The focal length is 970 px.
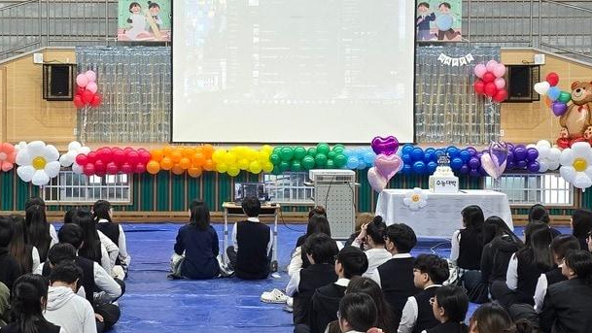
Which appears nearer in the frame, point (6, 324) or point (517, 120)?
point (6, 324)

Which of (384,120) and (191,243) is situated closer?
(191,243)

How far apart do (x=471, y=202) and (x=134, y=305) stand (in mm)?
5352

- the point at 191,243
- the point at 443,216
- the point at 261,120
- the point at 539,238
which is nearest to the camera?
the point at 539,238

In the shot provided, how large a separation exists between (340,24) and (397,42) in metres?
0.89

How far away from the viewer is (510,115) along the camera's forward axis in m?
15.7

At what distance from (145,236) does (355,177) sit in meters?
2.94

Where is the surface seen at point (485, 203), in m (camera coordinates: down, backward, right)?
(0.46, -12.39, 2.35)

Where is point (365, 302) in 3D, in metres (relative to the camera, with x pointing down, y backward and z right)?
(0.62, -4.52, 0.31)

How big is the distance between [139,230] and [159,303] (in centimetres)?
497

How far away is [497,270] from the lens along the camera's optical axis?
8266mm

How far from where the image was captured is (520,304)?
7.15m

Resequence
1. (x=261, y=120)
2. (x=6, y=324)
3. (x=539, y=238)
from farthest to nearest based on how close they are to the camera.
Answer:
(x=261, y=120) → (x=539, y=238) → (x=6, y=324)

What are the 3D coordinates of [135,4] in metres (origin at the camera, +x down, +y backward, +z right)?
(-2.62, -15.51, -2.59)

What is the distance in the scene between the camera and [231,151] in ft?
47.5

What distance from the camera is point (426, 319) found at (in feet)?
19.9

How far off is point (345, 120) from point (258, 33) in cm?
189

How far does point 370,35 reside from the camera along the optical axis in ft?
48.6

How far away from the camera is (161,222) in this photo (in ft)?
47.9

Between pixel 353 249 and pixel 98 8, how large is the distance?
12890mm

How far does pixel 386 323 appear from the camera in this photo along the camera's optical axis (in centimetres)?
482

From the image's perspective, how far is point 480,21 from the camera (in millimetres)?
17592
